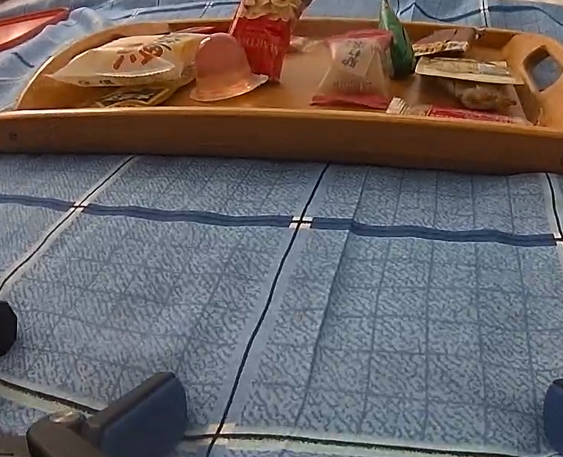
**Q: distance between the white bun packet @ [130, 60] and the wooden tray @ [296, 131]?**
Approximately 14.1 cm

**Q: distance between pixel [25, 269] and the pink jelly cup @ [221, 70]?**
Approximately 18.8 cm

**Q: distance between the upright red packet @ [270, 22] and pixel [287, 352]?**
Approximately 26.9 cm

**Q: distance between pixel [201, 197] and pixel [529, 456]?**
Approximately 18.2 cm

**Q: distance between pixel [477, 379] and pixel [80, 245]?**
Approximately 16.7 cm

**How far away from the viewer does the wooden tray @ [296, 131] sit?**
Approximately 27.7 cm

